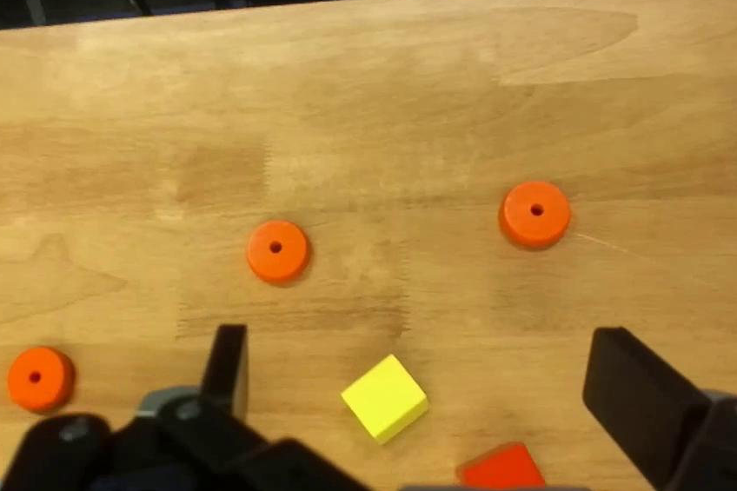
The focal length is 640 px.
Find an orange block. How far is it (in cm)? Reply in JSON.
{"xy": [501, 470], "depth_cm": 30.2}
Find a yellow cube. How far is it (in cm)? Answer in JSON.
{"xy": [385, 396], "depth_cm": 32.2}
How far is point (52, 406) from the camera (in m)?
0.370
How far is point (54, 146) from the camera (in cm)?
41.8
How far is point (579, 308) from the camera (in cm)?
34.8
